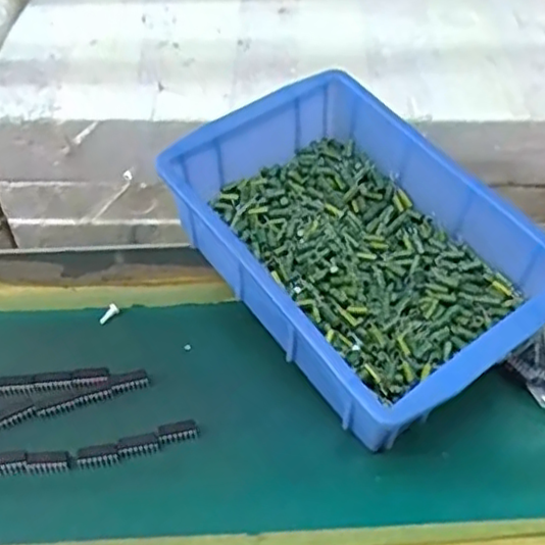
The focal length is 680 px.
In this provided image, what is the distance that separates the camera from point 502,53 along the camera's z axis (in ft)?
1.720

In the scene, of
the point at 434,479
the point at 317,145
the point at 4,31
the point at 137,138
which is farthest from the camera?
the point at 4,31

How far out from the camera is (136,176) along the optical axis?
0.504 m

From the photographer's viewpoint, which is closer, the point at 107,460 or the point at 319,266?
the point at 107,460

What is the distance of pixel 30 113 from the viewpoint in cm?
48.0

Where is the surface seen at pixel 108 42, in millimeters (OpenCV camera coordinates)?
(-128, -180, 535)

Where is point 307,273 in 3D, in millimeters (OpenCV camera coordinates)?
(19, 0, 365)

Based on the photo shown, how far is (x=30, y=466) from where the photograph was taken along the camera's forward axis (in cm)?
32.6

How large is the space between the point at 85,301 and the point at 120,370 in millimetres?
73

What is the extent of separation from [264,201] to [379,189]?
0.070 metres

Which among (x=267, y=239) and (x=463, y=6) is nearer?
(x=267, y=239)

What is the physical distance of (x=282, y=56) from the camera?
53.1 cm

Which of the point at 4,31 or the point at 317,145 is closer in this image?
the point at 317,145

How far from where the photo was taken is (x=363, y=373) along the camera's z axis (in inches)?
12.74

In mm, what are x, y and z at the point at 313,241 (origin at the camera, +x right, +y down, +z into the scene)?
(23, -17, 378)

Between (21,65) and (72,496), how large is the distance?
0.341 m

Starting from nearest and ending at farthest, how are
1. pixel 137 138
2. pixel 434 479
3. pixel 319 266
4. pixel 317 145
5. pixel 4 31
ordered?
pixel 434 479, pixel 319 266, pixel 317 145, pixel 137 138, pixel 4 31

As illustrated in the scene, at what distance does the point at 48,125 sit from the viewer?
481 mm

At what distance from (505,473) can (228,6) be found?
442 millimetres

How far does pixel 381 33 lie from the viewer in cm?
54.5

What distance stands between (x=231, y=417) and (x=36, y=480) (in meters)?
0.098

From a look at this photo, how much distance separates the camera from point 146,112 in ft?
1.567

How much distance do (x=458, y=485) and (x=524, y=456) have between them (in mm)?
38
